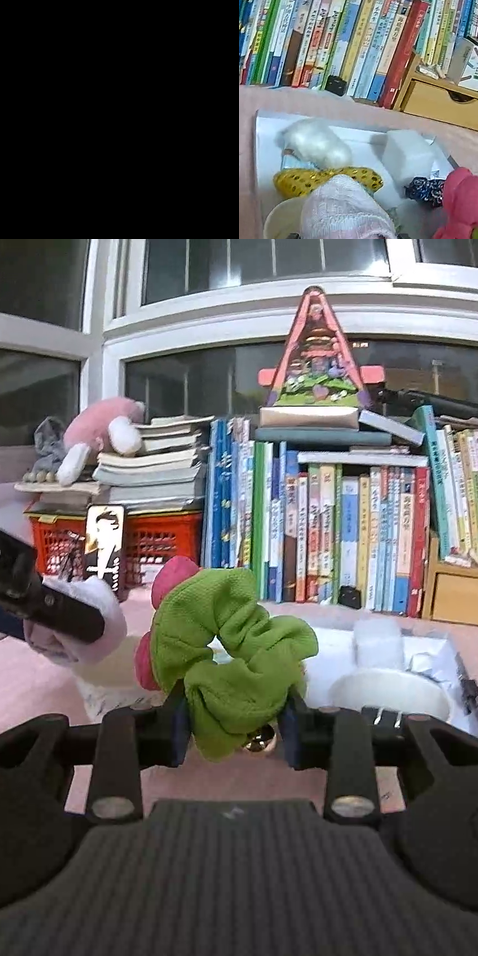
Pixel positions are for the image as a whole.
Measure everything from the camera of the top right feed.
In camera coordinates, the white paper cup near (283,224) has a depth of 21.9 cm.
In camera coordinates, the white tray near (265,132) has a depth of 44.2 cm.
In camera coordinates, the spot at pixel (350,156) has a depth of 39.2 cm.
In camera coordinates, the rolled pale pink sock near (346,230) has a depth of 12.3 cm.
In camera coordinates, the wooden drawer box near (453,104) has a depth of 67.7 cm.
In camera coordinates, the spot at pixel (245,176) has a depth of 36.0 cm.
